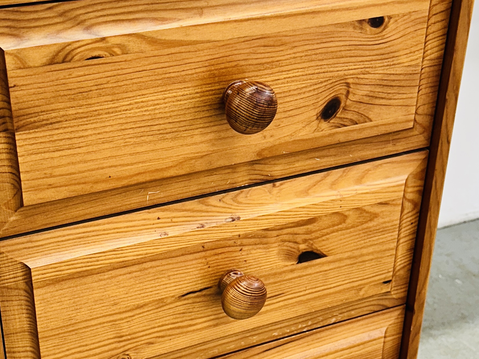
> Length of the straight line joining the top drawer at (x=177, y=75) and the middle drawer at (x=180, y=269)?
6.1 inches
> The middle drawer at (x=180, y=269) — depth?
29.4 inches
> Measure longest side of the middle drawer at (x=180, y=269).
12.9 inches
